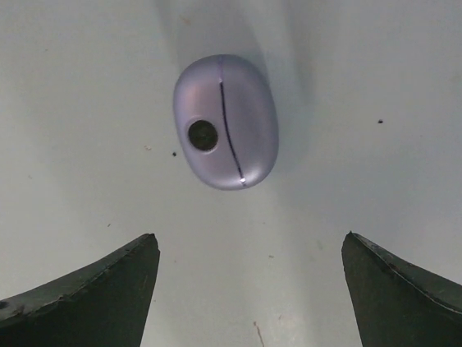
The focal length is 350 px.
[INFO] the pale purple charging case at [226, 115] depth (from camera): 16 cm.
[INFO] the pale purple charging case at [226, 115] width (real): 5 cm.
